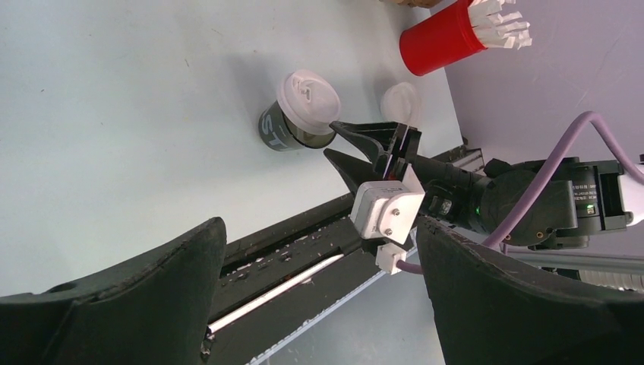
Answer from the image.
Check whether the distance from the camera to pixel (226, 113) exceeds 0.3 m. Yes.
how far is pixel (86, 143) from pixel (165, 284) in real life About 32.8 cm.
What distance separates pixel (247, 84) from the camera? About 46.3 cm.
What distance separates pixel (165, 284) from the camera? About 9.2 cm.
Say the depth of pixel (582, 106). About 68.6 cm.
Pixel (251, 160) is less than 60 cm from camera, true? Yes.
